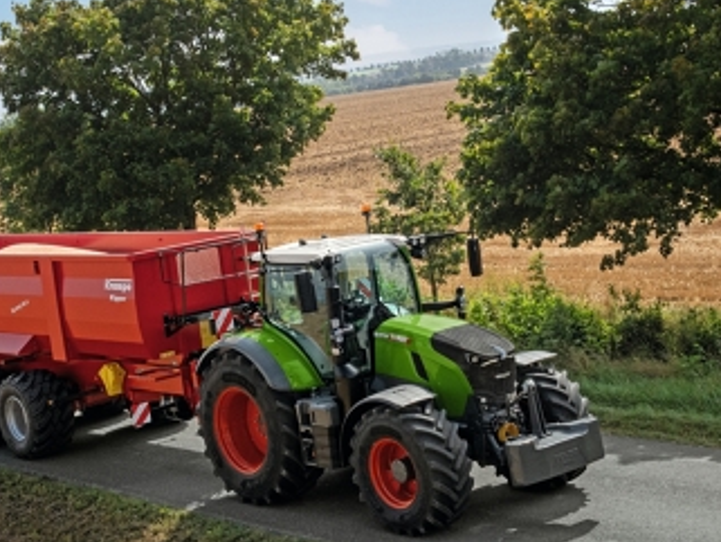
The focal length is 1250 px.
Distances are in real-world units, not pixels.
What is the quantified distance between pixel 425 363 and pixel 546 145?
9188mm

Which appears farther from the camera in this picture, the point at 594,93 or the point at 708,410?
the point at 594,93

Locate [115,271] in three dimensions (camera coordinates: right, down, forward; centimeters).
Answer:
(-255, 0, 1306)

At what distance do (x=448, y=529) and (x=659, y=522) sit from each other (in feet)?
5.72

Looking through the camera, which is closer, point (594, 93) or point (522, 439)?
point (522, 439)

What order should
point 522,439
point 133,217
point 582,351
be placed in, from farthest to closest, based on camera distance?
point 133,217
point 582,351
point 522,439

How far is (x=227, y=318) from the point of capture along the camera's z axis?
13.3 m

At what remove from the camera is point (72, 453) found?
14.6 metres

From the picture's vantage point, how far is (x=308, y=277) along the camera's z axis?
1089 centimetres

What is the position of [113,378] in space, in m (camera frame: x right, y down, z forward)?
(-2.71, 1.18, 13.78)

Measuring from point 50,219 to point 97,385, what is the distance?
12.9 meters

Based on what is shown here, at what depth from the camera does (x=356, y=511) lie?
37.0 ft

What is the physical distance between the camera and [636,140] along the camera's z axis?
19.3 meters

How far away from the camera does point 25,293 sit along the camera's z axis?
14151 millimetres

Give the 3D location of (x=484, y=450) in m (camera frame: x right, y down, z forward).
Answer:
(1.05, 1.53, 10.68)

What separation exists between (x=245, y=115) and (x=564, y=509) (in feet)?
53.4

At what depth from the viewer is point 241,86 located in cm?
2624

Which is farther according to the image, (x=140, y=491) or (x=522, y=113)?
(x=522, y=113)

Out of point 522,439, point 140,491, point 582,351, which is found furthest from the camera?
point 582,351

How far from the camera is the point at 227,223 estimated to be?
45693 mm

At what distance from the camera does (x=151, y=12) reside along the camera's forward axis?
25526mm

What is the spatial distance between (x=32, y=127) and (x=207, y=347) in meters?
14.2

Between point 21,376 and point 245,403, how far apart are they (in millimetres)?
3615
